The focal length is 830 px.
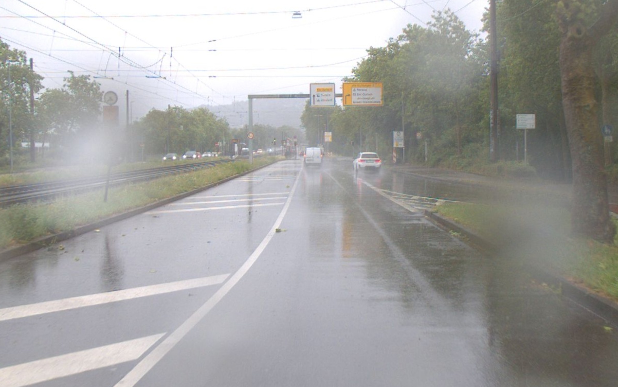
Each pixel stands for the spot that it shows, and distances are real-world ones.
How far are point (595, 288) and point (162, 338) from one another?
4.44 m

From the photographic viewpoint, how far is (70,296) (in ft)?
29.9

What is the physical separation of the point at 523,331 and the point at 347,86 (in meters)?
67.2

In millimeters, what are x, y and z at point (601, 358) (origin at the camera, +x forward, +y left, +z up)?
(11315, -4014, -2163)

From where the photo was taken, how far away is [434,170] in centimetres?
7336

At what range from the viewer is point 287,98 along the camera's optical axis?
7370 centimetres

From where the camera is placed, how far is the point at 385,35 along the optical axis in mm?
72736

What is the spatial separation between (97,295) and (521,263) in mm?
5543

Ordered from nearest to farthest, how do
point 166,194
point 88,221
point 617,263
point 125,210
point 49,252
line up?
point 617,263 < point 49,252 < point 88,221 < point 125,210 < point 166,194

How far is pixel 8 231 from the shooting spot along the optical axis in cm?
1270

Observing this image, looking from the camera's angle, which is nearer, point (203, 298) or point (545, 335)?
point (545, 335)

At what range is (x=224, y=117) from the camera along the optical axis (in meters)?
73.3

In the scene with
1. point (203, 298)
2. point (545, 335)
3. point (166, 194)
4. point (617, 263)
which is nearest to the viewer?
point (545, 335)

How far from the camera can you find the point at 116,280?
393 inches

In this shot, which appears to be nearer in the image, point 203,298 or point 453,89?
point 203,298

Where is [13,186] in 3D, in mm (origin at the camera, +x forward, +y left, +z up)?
(36088, 12569, 322)

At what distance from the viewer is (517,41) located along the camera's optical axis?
5152 cm

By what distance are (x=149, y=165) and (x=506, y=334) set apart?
62149 millimetres

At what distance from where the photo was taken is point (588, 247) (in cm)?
1082

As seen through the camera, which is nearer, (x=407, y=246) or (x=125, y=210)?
(x=125, y=210)

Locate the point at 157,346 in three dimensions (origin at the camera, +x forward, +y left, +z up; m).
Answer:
(6.68, 1.19, -1.14)

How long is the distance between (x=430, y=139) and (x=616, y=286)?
6657 cm

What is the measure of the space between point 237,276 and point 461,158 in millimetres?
51584
